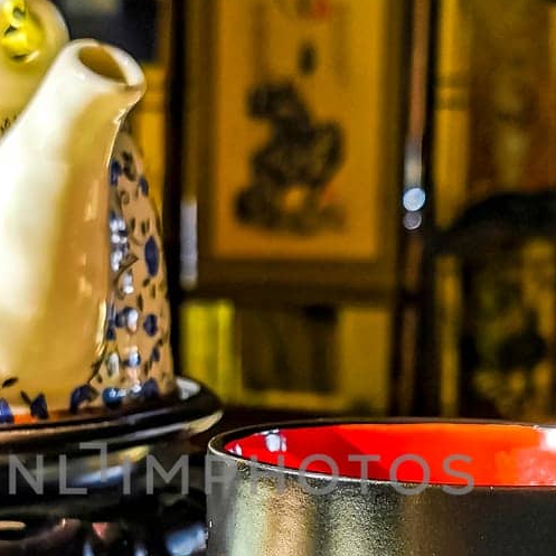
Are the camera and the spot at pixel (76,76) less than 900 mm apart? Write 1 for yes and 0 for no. 1
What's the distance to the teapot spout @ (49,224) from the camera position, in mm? Looks like 450 mm.
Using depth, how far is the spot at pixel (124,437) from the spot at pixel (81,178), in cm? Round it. That's roughly 7 cm.
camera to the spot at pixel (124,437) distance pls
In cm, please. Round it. Its depth is about 46 cm.
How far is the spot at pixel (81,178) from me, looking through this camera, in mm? Maybe 457 mm.
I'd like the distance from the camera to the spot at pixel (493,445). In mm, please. About 389 mm.
